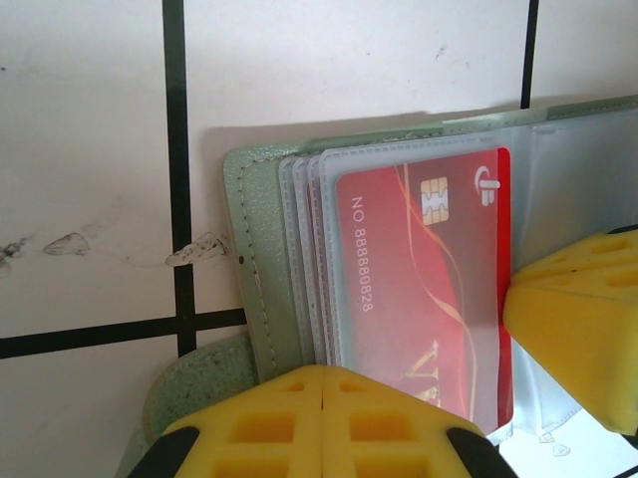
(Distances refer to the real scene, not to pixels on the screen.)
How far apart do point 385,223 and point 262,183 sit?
0.097 ft

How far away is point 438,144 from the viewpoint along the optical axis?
0.097m

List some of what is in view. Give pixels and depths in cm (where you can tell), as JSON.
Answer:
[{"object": "red credit card", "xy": [429, 279], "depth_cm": 10.0}, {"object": "clear plastic sleeve", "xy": [321, 249]}]

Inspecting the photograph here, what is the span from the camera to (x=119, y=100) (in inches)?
2.89

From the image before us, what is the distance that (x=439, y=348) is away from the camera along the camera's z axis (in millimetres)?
106

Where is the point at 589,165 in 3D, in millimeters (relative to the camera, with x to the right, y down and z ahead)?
(89, -25, 127)

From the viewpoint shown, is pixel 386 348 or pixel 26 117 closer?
pixel 26 117

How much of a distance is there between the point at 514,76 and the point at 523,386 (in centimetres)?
9.9

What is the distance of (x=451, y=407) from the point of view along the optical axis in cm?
11.2

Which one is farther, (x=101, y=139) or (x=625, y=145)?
(x=625, y=145)

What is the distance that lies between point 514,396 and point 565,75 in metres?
0.105

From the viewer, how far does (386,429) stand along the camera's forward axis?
72 mm

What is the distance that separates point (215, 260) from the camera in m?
0.086

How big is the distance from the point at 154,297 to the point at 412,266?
6.0cm

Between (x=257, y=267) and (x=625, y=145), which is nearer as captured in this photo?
(x=257, y=267)

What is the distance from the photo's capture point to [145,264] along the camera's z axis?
0.080 m

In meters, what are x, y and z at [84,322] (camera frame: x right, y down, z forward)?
(-0.046, 0.016, 0.076)

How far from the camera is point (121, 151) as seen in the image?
7.5 cm
